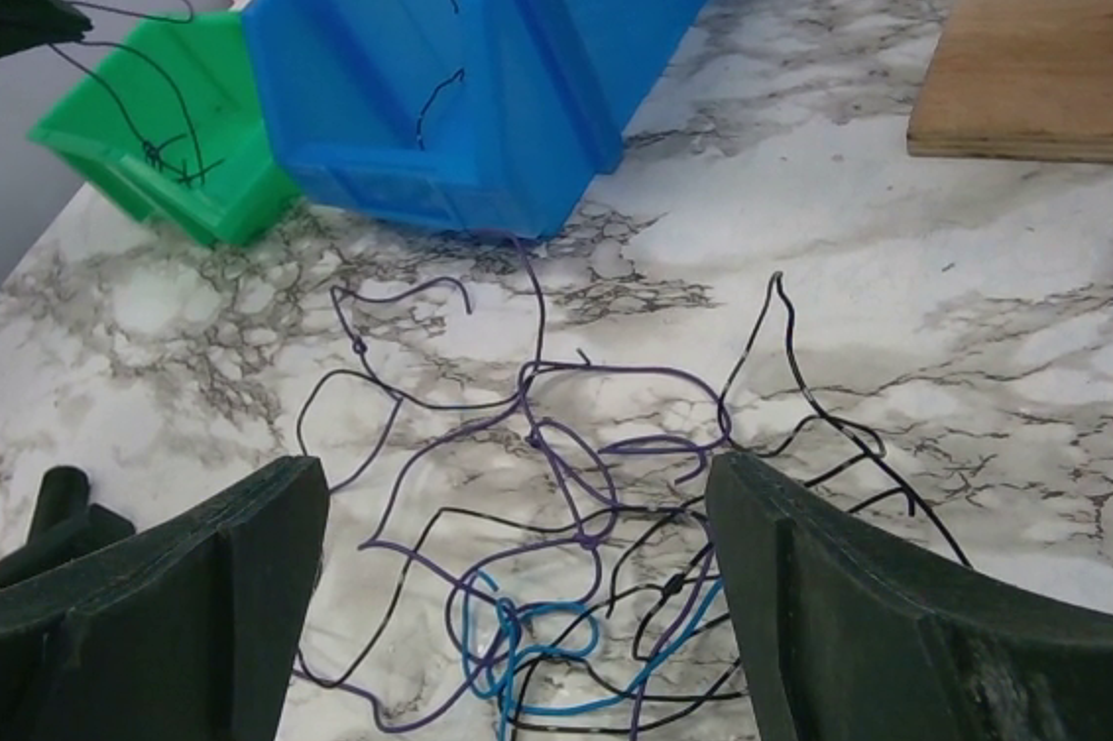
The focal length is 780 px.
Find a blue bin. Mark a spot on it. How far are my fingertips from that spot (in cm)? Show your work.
Where the fingertips would meet: at (514, 475), depth ≈ 14.9 cm
Blue bin: at (476, 54), depth ≈ 27.7 cm
Ahead = object depth - fingertip depth = 27.7 - 14.9 = 12.8 cm
Right of the fingertips ≈ -1.9 cm
Down from the fingertips ≈ -13.5 cm
Distance = √(ahead² + right² + down²) = √(12.8² + (-1.9)² + (-13.5)²) = 18.7 cm
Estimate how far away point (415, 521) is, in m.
0.29
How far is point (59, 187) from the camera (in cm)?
65.0
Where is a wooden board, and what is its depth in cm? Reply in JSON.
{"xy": [1049, 69], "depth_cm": 27.5}
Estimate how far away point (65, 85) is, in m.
0.65
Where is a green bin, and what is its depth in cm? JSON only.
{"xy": [150, 173], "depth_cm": 40.7}
